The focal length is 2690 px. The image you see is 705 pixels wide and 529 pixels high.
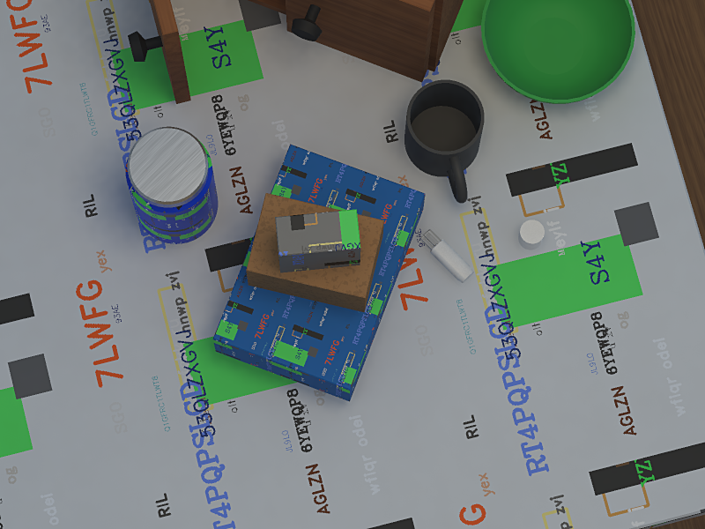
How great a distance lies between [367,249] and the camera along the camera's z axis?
2.323 meters

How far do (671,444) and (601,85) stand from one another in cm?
33.0

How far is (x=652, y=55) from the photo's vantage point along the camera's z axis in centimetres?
344.4

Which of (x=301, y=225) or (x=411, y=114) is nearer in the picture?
(x=301, y=225)

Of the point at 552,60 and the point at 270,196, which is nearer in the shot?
the point at 270,196

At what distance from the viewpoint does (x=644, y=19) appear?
3.454 m

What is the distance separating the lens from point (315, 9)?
238.2 centimetres

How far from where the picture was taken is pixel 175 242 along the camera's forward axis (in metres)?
2.434

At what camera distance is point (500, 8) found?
97.21 inches

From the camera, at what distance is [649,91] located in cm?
248.3

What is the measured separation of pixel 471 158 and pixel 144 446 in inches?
15.49

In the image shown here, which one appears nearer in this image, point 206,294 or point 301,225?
point 301,225

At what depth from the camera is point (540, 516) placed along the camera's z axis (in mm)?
2394

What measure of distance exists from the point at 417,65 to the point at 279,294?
0.248m

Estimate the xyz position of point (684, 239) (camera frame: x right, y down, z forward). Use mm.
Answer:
(302, -23, 2452)

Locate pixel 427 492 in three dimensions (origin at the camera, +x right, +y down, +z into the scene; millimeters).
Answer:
(67, 203, 2399)

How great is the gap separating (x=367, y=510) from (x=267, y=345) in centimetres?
17.4
